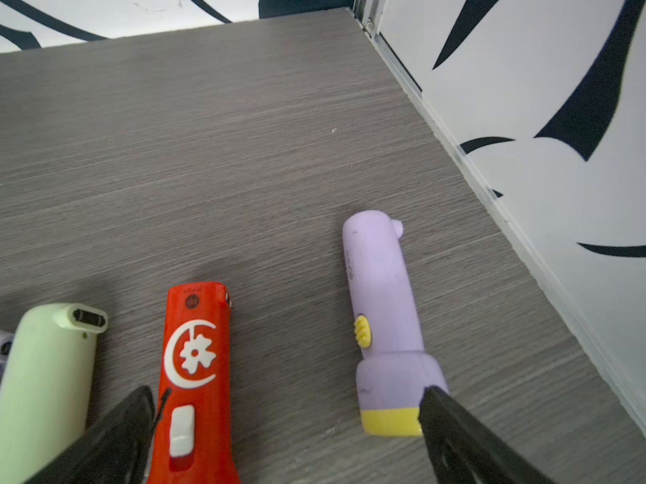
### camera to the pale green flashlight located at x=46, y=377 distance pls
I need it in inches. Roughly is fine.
I'd say 5 in.

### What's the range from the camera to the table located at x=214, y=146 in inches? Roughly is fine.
That's 9 in.

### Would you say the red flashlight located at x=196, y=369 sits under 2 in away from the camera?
No

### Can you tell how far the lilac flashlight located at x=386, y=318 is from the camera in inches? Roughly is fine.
Maybe 6 in.

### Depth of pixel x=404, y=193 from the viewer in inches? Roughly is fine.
Maybe 10 in.

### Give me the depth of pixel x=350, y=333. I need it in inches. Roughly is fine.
7 in.

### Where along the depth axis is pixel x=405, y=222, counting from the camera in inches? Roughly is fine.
Estimated at 9 in.

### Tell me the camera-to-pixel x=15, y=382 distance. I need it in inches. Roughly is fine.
Approximately 5 in.

